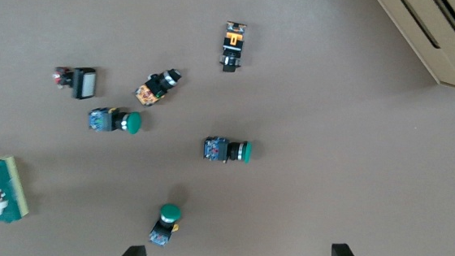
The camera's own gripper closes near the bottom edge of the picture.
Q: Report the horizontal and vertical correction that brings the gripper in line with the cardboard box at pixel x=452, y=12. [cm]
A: 22.0 cm right, 17.1 cm up.
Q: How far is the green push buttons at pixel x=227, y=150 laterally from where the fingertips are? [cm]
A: 4.1 cm left.
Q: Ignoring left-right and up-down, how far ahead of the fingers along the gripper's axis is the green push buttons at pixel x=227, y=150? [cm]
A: 37.8 cm.
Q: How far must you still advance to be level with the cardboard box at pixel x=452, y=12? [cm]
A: 19.1 cm.
